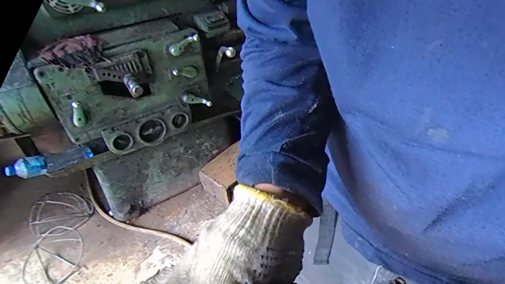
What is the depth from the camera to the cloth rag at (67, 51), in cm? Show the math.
Edges: (37, 58), (102, 45)
Physical span across the view ≈ 20.4 cm
Span in pixels = √((102 − 37)² + (58 − 45)²) = 66 px
Focal length ≈ 290 px
Depth = focal length × physical span / span in pixels = 290 × 20.4 / 66 = 89.6 cm
